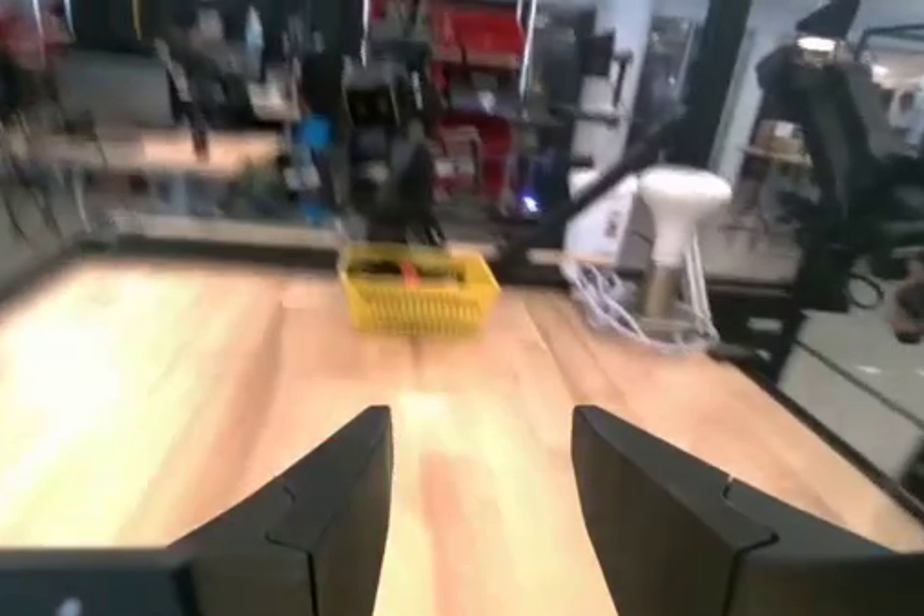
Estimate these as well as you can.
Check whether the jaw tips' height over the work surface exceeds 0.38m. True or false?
False.
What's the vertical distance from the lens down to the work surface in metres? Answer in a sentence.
It's 0.242m up.
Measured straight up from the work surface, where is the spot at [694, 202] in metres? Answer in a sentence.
It's 0.149m up.
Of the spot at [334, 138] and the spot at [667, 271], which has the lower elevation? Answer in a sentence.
The spot at [667, 271] is lower.
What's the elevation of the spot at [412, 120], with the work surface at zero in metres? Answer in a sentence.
It's 0.199m up.
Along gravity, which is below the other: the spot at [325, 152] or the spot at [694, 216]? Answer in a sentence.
It's the spot at [694, 216].
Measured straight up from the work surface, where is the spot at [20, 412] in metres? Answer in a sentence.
It's 0.000m up.
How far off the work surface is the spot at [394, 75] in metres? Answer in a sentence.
Its height is 0.235m.
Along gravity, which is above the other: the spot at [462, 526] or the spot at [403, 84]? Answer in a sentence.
The spot at [403, 84] is higher.
